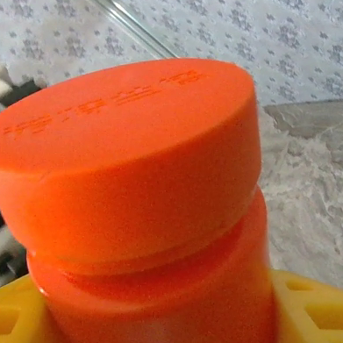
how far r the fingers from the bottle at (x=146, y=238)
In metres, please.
0.048
